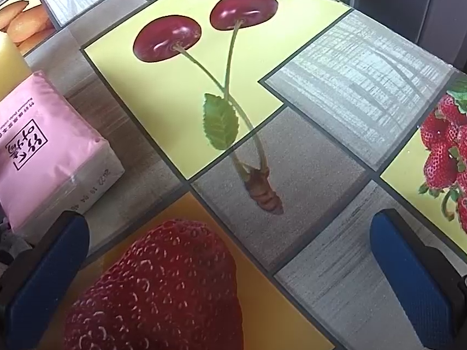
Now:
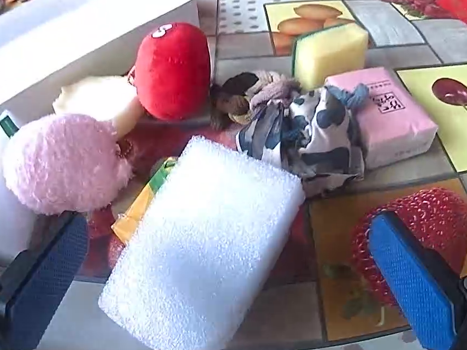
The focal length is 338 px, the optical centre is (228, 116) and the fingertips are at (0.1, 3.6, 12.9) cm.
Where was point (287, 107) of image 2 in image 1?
out of view
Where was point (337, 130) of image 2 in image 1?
out of view
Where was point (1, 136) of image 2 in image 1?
out of view
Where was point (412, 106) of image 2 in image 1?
[59, 131]
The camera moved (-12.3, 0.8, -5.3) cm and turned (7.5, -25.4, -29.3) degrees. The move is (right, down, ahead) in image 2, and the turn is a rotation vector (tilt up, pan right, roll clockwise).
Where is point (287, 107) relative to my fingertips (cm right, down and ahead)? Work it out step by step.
In image 1: out of view, so can't triangulate
Estimated depth ≈ 17.3 cm
Right of the camera = (x - centre x) * depth / focal length = (287 - 228) * 17.3 / 338 = 3.0 cm
Down from the camera = (y - centre y) * depth / focal length = (107 - 116) * 17.3 / 338 = -0.5 cm
From the fingertips = (right, down, depth) - fingertips = (3.0, -0.5, 17.3) - (0.1, 3.6, 12.9) = (2.9, -4.1, 4.4) cm
Between the fingers? no
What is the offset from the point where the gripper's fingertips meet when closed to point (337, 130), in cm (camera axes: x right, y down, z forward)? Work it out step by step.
In image 1: out of view, so can't triangulate
Estimated depth ≈ 16.1 cm
Right of the camera ≈ 5.4 cm
Down from the camera ≈ 0.7 cm
From the fingertips = (right, down, depth) - fingertips = (5.4, 0.7, 16.1) - (0.1, 3.6, 12.9) = (5.3, -2.9, 3.2) cm
Between the fingers? no
